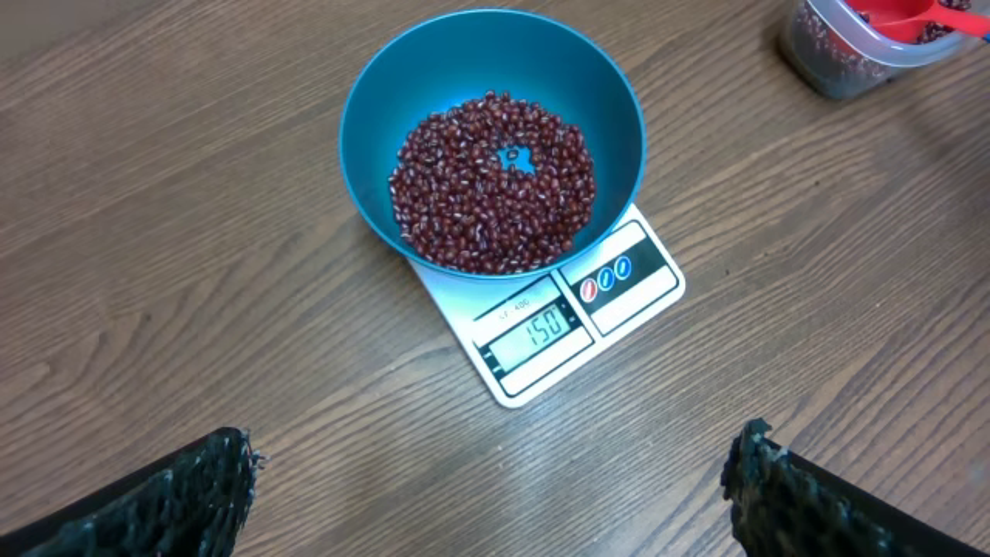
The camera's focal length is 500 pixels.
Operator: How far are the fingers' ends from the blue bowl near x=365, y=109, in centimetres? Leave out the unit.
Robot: 24.9
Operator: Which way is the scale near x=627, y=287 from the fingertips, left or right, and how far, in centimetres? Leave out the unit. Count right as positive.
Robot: 8.8
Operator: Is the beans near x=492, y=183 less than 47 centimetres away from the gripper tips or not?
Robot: Yes.
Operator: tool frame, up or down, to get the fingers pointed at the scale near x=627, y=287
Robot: down
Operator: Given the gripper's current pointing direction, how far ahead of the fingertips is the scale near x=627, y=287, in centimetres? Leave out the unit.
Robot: 23.3
